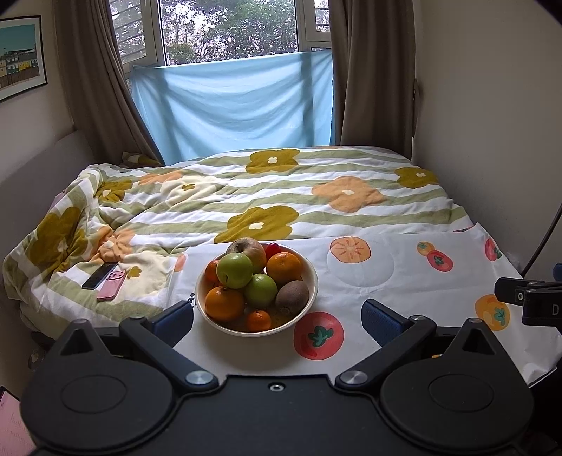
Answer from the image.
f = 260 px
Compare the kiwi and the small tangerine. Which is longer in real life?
the kiwi

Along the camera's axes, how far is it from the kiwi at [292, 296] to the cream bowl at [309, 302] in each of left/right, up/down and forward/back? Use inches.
1.0 inches to the right, 0.3 inches down, 0.1 inches back

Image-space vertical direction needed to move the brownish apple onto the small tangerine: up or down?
down

